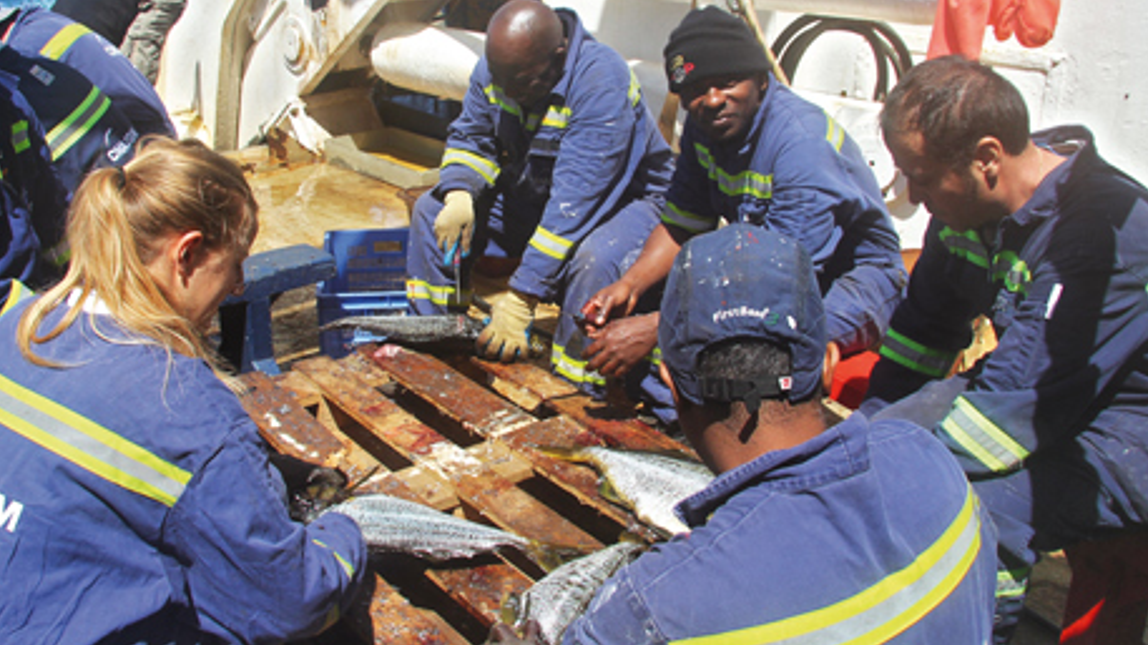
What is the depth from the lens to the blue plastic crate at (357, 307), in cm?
400.4
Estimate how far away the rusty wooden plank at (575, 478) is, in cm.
252.3
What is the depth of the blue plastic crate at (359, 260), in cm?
417.6
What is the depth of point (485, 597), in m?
2.061
